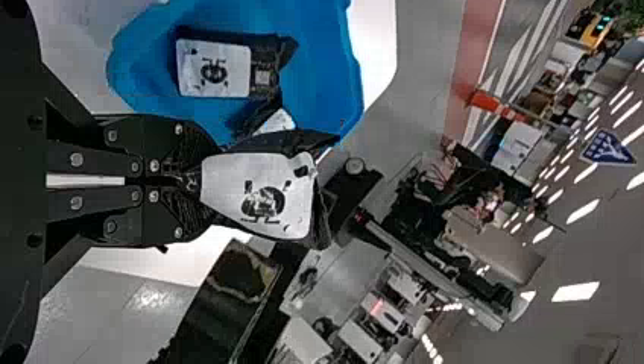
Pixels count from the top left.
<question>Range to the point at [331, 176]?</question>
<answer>about 2.63 metres</answer>
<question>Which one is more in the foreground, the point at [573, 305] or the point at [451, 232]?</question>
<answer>the point at [573, 305]</answer>
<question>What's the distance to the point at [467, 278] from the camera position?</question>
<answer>about 2.25 metres</answer>
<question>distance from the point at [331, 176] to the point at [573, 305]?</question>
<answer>about 3.70 metres</answer>
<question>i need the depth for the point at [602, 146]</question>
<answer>about 3.84 metres</answer>
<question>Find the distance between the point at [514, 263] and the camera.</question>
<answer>about 6.17 metres</answer>
